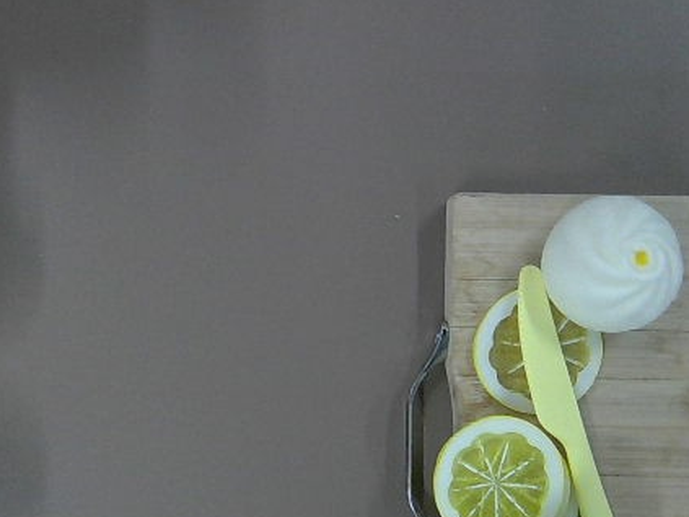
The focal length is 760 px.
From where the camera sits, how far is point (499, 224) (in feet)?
1.175

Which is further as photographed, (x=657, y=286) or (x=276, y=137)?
(x=276, y=137)

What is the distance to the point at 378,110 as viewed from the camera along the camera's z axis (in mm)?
374

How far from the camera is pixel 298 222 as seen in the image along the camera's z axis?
36.6cm

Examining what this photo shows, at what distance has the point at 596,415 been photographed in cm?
35.4

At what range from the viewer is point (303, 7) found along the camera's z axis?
376mm

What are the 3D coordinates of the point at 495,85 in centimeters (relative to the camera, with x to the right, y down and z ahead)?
(7.2, -8.3, 38.0)

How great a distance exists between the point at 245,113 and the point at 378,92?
6.5cm

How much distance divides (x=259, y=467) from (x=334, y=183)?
0.141m

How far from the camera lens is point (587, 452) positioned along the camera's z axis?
34.2 cm

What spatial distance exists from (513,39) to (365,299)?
14.5 cm

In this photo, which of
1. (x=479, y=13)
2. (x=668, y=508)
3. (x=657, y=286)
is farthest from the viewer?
(x=479, y=13)

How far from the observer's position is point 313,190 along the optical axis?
368 millimetres

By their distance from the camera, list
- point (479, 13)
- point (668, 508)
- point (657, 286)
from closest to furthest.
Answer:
point (657, 286) → point (668, 508) → point (479, 13)

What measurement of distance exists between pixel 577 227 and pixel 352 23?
14.5 cm

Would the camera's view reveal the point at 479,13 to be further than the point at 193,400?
Yes

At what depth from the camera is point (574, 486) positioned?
1.119ft

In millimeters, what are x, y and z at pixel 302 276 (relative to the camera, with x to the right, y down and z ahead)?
(-20, 9, 364)

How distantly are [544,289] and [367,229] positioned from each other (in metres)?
0.086

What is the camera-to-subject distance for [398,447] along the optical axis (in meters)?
0.361

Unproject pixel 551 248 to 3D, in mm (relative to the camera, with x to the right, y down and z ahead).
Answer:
(89, -4, 339)

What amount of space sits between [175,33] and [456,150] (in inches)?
5.81
